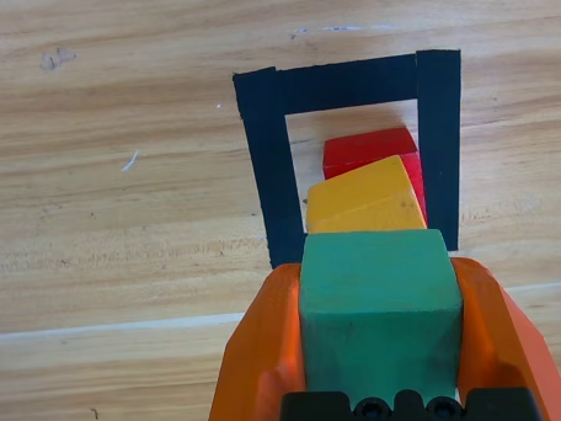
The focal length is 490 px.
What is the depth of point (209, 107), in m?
0.224
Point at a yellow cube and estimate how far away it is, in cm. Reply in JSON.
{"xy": [369, 198], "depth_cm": 16.7}
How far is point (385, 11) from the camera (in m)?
0.206
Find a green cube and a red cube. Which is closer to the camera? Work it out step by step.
Green cube: pixel (380, 297), depth ≈ 12.3 cm
Red cube: pixel (348, 153), depth ≈ 20.9 cm
Compare the depths: 12.3 < 20.9
Closer: green cube
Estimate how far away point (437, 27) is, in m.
0.209
